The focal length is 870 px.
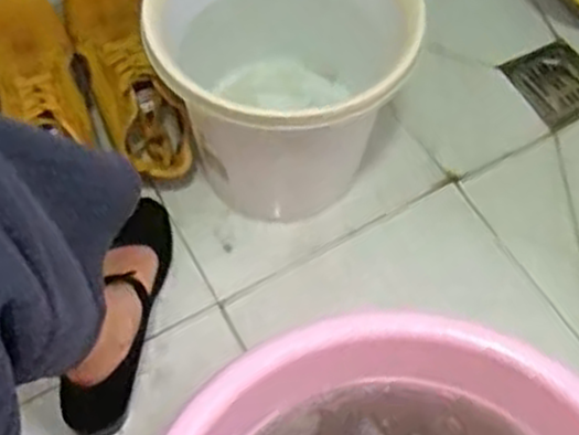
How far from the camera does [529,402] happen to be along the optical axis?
753 millimetres

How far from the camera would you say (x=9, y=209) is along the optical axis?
0.455 m

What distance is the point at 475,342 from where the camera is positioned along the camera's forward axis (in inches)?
29.79

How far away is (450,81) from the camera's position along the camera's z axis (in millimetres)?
1030

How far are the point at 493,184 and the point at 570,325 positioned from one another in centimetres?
17.1

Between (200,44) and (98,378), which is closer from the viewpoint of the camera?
(98,378)

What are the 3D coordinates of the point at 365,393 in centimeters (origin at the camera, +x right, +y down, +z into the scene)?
(6.5, 14.9, 76.7)

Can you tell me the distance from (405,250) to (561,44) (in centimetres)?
37.0

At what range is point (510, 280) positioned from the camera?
0.912 metres

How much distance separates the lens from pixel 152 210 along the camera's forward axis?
0.910m

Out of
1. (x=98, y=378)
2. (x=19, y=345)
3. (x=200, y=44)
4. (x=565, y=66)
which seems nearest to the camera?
(x=19, y=345)

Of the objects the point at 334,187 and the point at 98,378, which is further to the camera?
the point at 334,187

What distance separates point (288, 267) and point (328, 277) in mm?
43

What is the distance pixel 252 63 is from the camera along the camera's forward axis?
90.8 cm

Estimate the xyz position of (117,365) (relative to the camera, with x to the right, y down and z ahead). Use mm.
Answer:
(-151, 128, 779)

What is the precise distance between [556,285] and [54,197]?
542 millimetres

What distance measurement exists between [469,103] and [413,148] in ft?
0.329

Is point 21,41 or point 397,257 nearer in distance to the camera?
point 21,41

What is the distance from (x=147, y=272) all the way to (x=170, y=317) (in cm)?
5.6

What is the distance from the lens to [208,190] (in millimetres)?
951

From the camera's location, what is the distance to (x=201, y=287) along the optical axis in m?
0.903

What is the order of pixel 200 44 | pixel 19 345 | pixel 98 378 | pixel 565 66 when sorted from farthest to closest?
pixel 565 66
pixel 200 44
pixel 98 378
pixel 19 345

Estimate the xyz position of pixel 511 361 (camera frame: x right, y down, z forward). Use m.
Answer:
(0.189, 0.121, 0.760)
